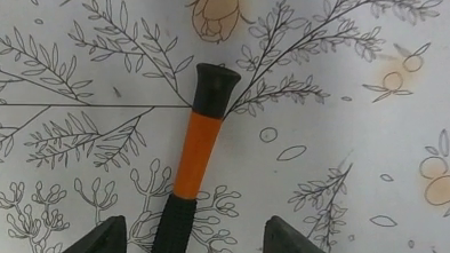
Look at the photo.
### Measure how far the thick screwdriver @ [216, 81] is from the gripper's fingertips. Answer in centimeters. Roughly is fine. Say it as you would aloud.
Five centimetres

